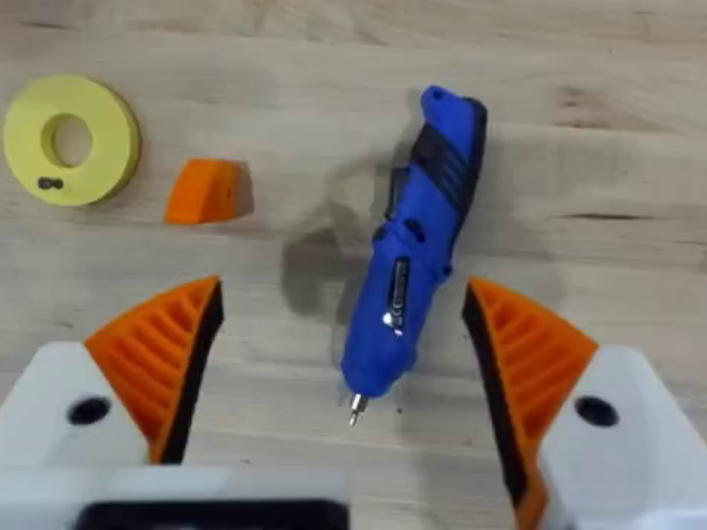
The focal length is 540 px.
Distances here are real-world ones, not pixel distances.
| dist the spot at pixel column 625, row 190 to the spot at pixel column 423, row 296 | 16.0 cm |
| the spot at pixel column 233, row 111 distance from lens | 37.0 cm |
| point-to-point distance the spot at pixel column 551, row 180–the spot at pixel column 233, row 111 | 22.5 cm |
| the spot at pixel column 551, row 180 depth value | 37.6 cm |
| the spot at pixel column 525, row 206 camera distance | 37.8 cm |
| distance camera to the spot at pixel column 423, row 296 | 34.8 cm |
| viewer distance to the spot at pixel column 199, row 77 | 36.7 cm |
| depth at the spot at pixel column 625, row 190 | 37.7 cm |
